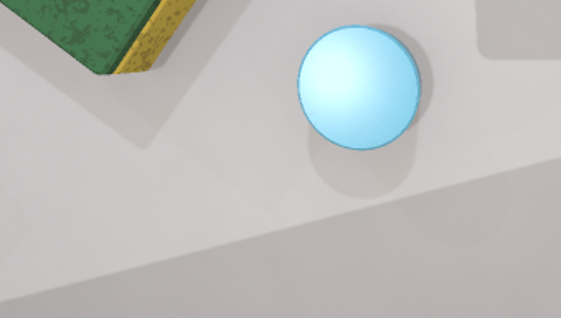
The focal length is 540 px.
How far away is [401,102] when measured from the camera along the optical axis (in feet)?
0.576

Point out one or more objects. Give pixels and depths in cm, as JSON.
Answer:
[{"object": "cylinder", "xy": [358, 86], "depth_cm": 17.8}]

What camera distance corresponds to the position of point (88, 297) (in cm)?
24.9

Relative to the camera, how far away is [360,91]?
179 millimetres

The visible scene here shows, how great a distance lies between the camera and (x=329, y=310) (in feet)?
0.732

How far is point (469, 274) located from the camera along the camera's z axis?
204 mm
